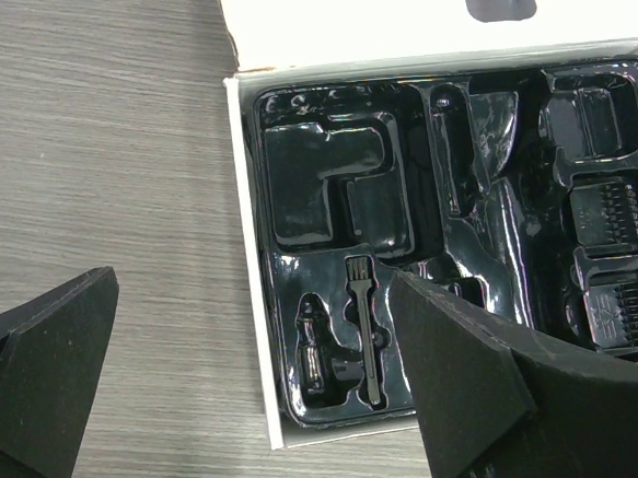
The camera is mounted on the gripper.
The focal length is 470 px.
[INFO] forward gap from fingertips along the gripper's axis to the box near column 333, row 19: 18.3cm.
[INFO] the box near column 333, row 19 L-R distance from jaws: 4.6cm to the right.
